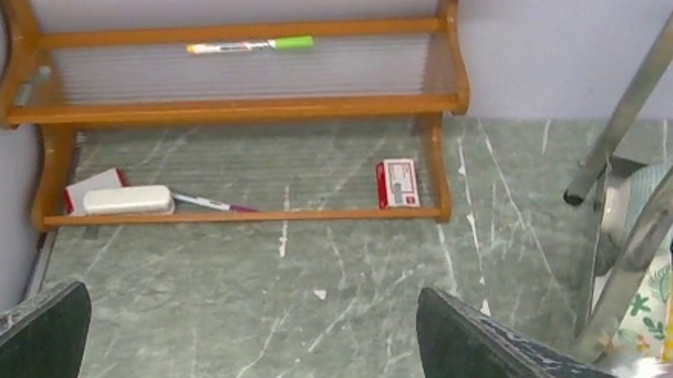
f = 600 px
How far does the white eraser at [139, 199] sit from the marker at [285, 43]? Answer: 0.247 m
the small red-white box at [398, 189], width Answer: 0.046 m
Guess how far the marker at [285, 43] is from the lens. Answer: 0.678 m
What distance separates the small red-white box at [398, 189] from the camera? Answer: 0.716 m
